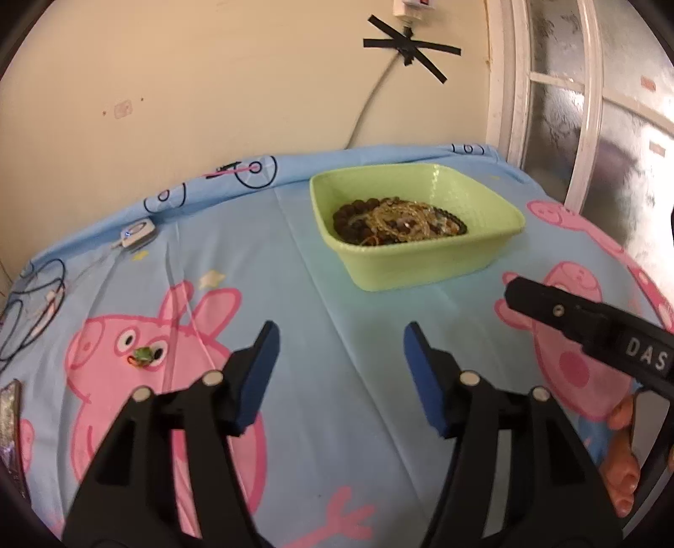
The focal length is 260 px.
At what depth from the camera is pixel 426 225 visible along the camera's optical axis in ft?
0.767

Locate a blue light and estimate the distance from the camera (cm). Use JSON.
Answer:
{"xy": [128, 234], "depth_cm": 29.9}

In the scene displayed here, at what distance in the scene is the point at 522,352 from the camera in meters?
0.142

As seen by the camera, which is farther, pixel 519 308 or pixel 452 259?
pixel 452 259

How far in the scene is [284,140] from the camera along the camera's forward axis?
1.263 feet

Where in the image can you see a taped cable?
(367,103)

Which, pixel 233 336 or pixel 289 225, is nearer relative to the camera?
pixel 233 336

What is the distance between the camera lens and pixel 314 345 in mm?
165

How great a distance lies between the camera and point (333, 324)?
0.581ft

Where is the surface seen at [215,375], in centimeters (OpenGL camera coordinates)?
(-4.1, -3.5, -7.3)

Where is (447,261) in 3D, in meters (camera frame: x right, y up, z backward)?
(0.079, 0.004, -0.180)

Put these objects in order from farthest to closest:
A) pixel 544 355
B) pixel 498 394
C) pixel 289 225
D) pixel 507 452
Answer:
pixel 289 225 → pixel 544 355 → pixel 507 452 → pixel 498 394

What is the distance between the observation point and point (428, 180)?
290 mm

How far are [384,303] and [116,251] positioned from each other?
0.380 metres

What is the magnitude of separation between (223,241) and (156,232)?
0.470ft

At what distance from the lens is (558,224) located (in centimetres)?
26.3

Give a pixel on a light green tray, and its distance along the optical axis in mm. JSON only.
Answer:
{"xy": [425, 265], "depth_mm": 177}

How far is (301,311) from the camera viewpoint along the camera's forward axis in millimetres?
189

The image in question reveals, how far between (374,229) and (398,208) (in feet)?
0.172

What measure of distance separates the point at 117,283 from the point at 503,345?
388mm
